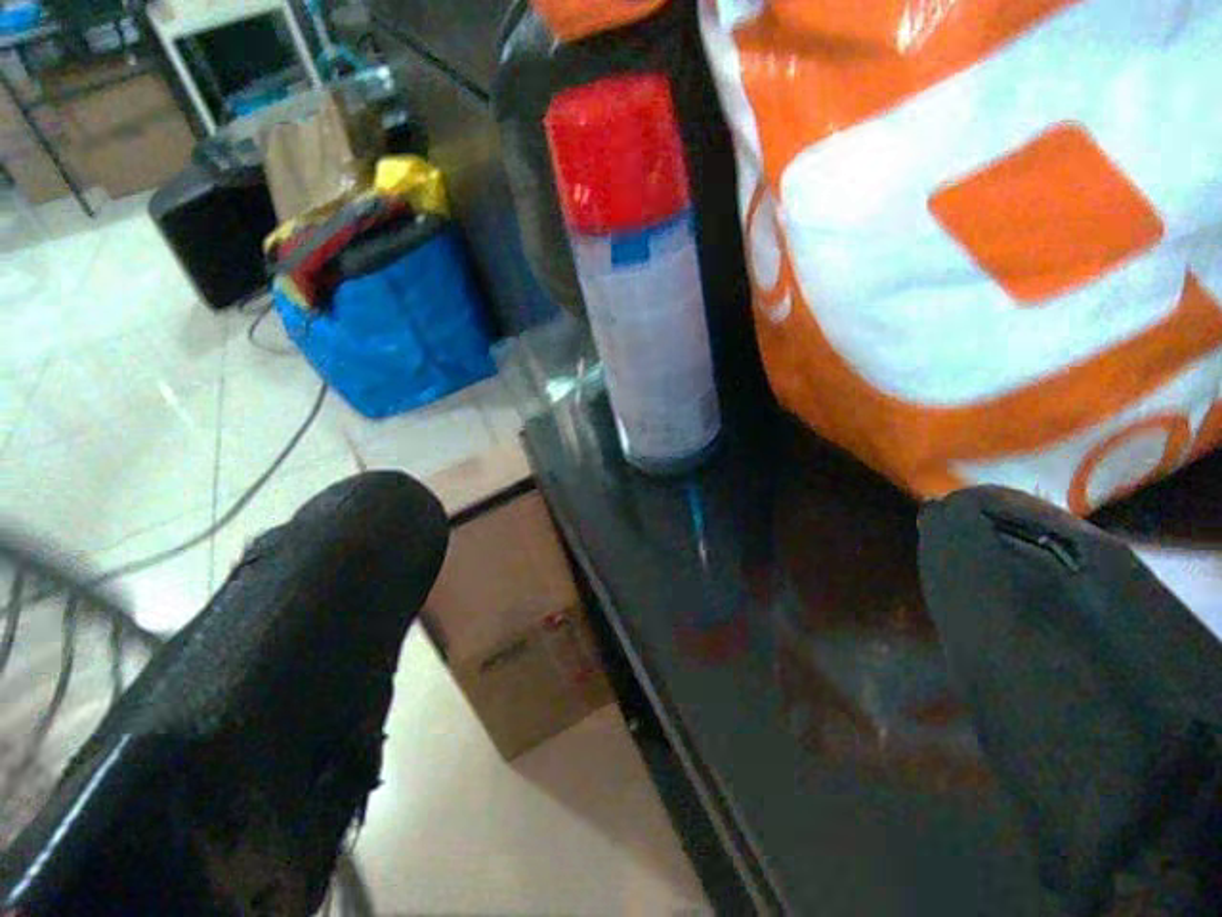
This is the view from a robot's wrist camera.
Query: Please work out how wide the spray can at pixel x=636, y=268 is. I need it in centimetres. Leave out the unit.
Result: 5.7
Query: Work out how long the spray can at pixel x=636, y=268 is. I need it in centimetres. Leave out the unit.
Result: 19.5
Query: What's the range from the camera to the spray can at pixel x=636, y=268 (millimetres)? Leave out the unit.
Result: 353
